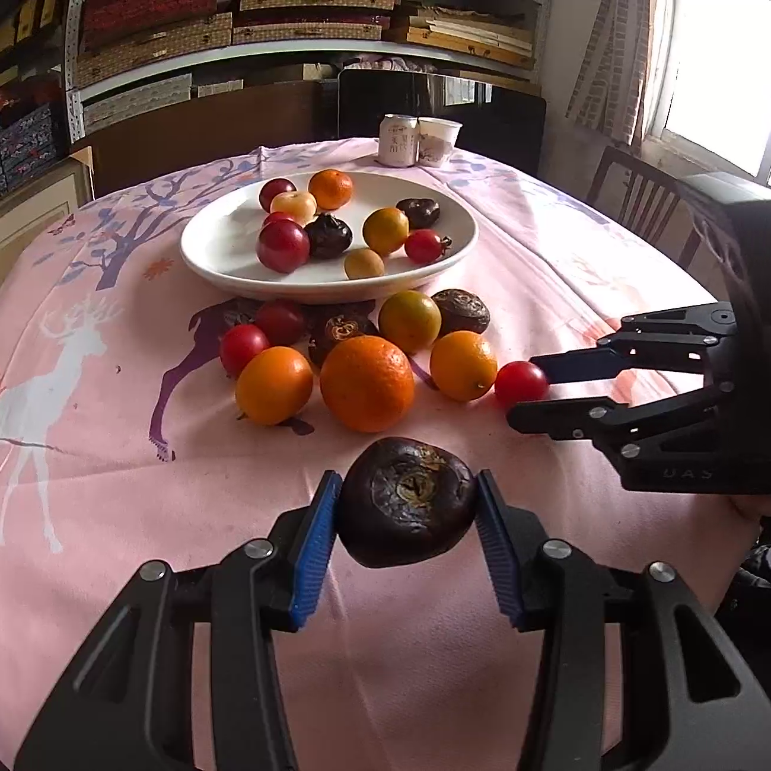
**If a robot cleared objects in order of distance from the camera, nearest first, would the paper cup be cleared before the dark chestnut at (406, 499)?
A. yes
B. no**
B

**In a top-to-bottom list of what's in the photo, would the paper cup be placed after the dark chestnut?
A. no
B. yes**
A

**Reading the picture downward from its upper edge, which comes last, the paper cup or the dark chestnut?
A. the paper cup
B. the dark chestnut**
B

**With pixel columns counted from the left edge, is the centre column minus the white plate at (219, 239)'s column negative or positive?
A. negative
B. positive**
B

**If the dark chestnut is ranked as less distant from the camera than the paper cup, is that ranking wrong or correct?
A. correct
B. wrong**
A

